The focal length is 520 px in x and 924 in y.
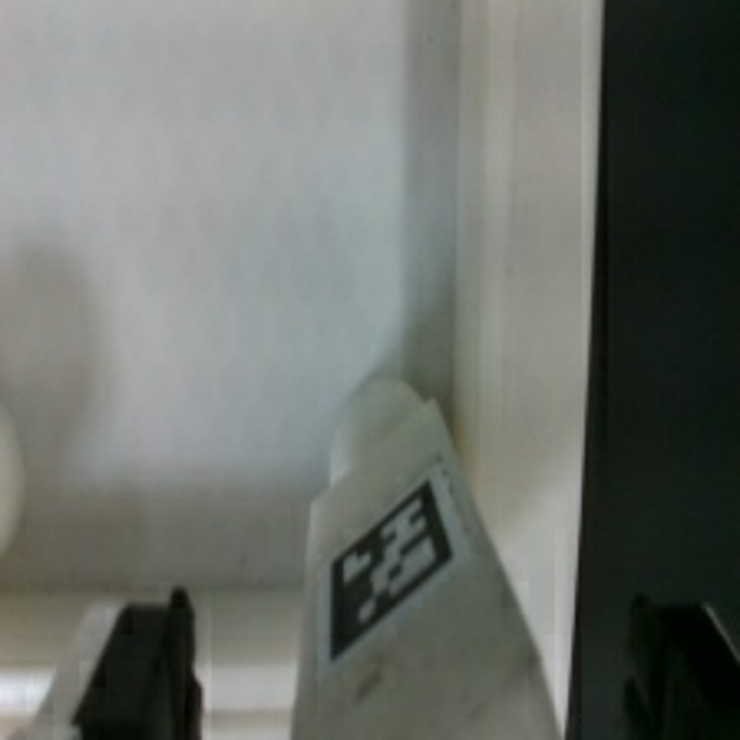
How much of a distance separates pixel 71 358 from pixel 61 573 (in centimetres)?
3.5

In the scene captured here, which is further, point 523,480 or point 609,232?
point 609,232

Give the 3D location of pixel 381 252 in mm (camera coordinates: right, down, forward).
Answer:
(2, -18, 146)

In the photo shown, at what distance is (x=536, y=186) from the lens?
0.12 m

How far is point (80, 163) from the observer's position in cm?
13.7

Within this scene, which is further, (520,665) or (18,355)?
(18,355)

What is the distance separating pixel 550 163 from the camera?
0.400 ft

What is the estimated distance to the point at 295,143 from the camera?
14.1 centimetres

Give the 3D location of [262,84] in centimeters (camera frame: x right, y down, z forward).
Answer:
(-3.0, -4.2, 13.9)

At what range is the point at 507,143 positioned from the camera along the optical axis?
12.0 cm

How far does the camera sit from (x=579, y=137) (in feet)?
0.40

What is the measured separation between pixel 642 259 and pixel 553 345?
49 mm

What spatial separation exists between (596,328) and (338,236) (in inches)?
3.07

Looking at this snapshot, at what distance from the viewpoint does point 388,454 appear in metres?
0.11

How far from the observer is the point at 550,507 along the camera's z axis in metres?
0.13

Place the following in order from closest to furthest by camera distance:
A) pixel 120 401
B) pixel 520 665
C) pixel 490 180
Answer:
pixel 520 665, pixel 490 180, pixel 120 401

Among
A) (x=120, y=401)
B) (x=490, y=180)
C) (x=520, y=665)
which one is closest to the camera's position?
(x=520, y=665)

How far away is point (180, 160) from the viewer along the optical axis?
0.14 meters

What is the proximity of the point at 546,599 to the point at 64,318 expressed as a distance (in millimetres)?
133

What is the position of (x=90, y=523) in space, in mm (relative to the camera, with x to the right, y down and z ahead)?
(-79, 25, 146)

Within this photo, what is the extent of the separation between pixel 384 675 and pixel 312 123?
0.10 metres

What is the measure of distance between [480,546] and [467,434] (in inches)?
2.42
